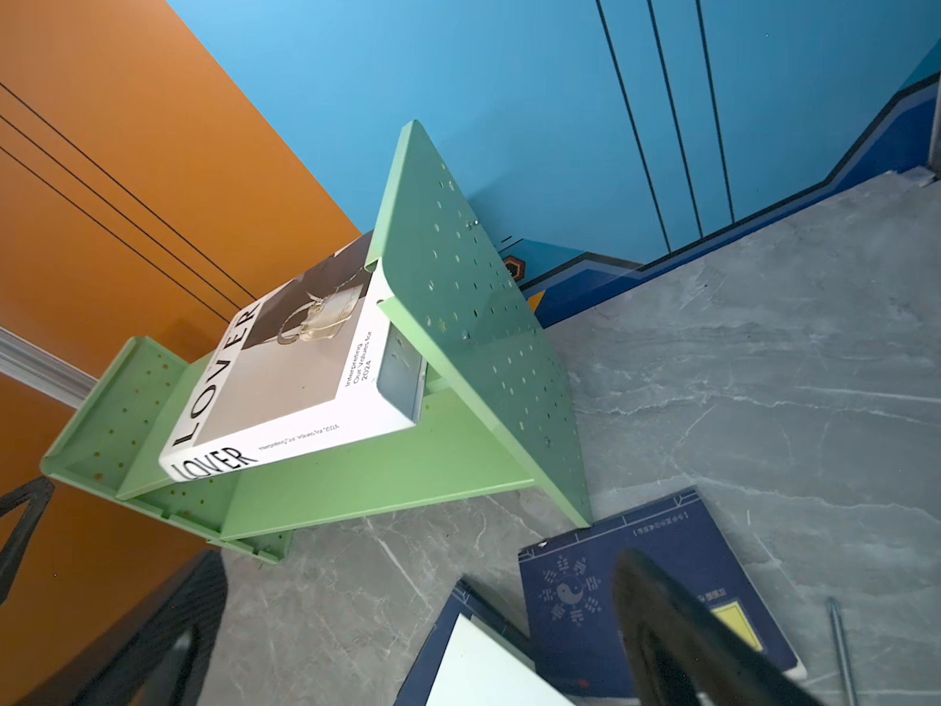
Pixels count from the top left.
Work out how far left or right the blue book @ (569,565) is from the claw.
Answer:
right by 155 millimeters
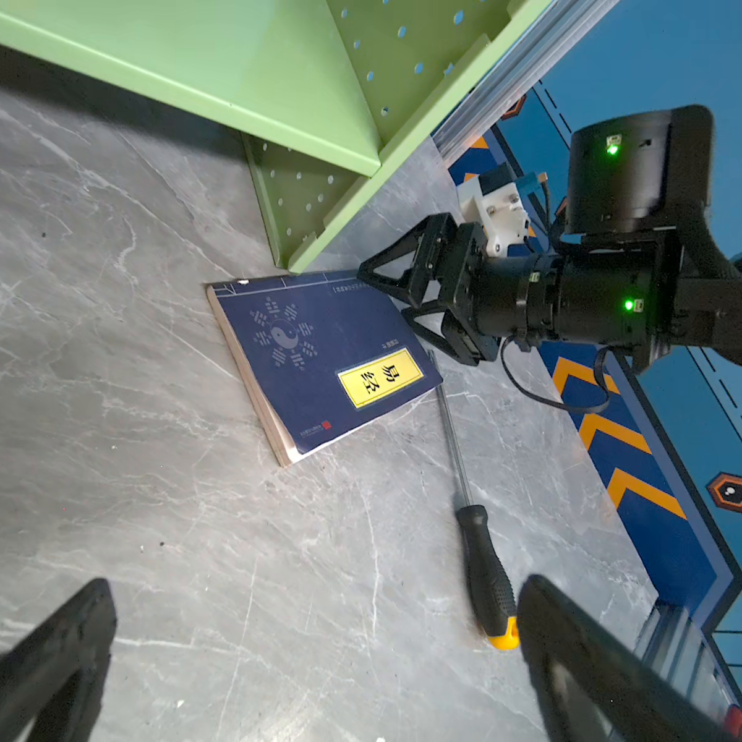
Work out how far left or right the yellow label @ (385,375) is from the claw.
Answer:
right by 62 millimeters
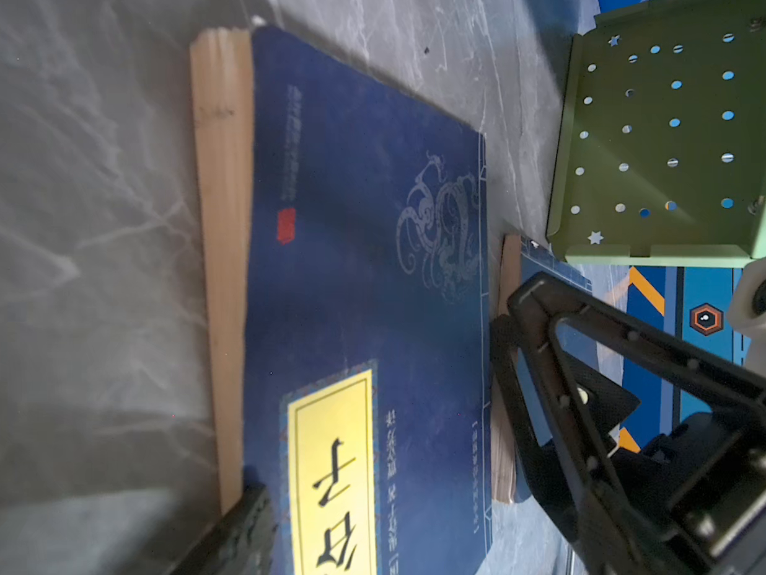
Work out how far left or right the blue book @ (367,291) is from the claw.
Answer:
left by 17 millimeters
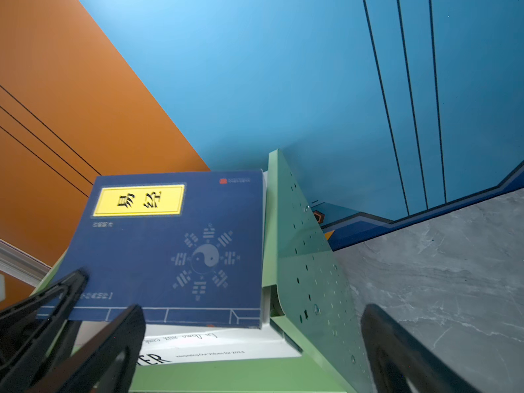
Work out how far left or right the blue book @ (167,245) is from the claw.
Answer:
left by 73 millimeters
